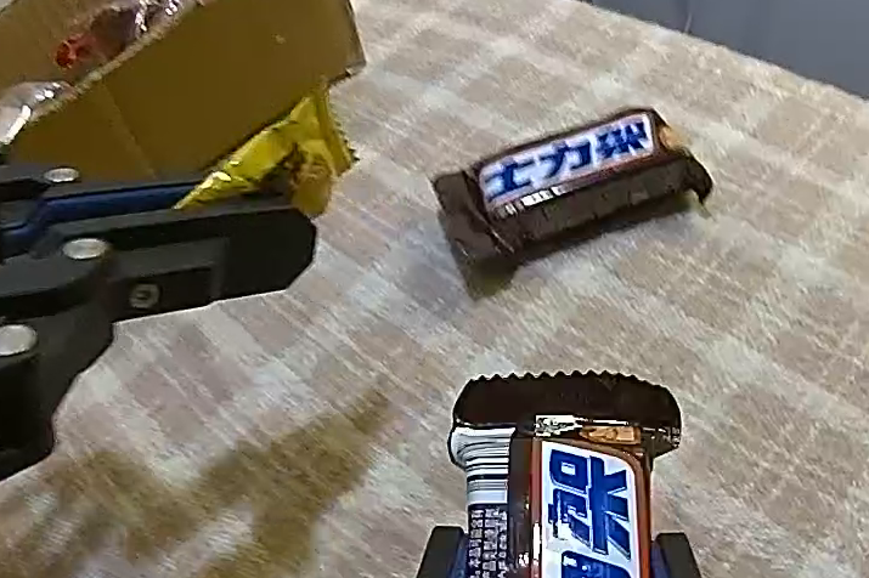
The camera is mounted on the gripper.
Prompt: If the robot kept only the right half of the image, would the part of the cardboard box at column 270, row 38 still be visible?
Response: No

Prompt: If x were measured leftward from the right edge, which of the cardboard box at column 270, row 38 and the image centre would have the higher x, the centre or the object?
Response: The object

